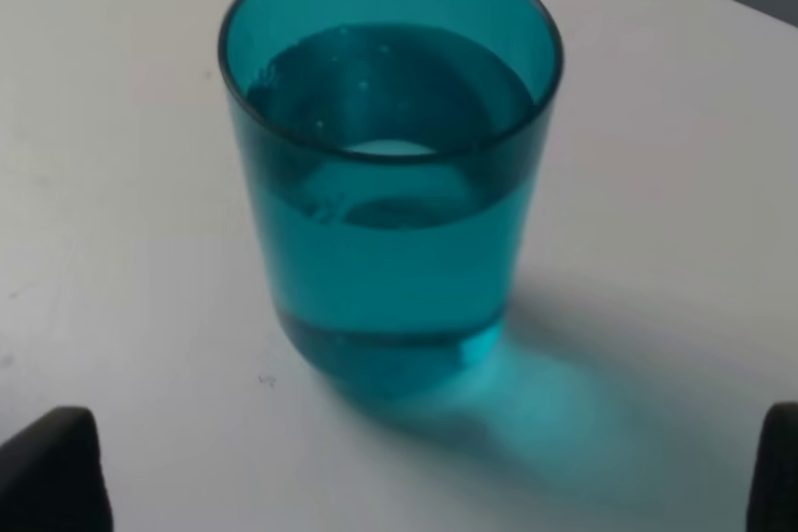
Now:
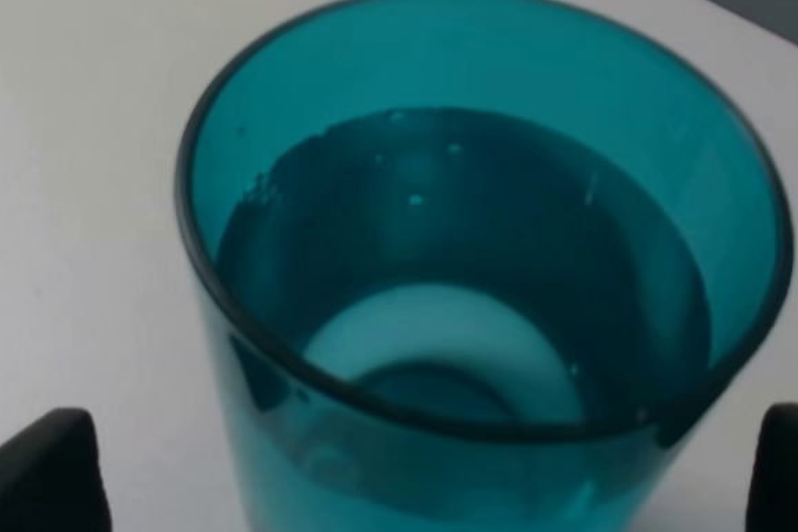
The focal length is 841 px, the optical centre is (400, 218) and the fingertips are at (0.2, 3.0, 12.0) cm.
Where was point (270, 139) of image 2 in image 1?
[266, 47]
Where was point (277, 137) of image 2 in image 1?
[270, 46]
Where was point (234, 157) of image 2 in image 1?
[246, 57]
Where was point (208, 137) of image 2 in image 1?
[231, 42]
